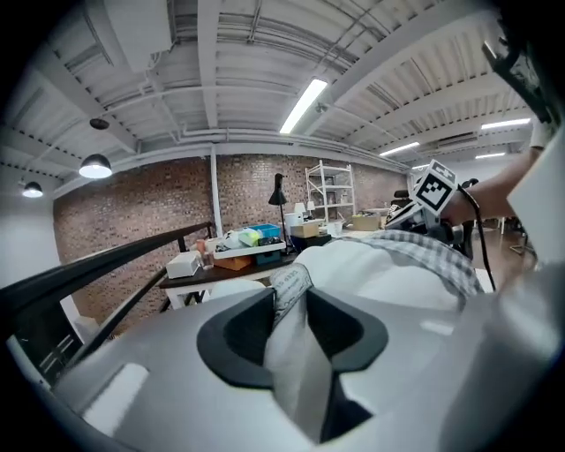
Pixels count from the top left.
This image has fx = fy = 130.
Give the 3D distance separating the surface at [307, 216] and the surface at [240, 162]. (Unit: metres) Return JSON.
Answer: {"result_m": 1.92}
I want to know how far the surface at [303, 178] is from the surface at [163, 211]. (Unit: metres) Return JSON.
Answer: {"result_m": 3.24}
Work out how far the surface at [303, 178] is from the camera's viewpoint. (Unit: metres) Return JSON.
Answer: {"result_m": 3.26}
